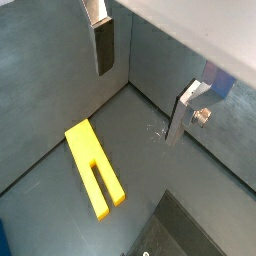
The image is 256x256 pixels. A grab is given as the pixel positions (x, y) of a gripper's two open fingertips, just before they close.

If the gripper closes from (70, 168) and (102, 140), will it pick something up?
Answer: Yes

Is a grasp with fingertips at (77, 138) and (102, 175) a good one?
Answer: No

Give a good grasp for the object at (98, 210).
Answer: [[75, 178], [109, 153]]

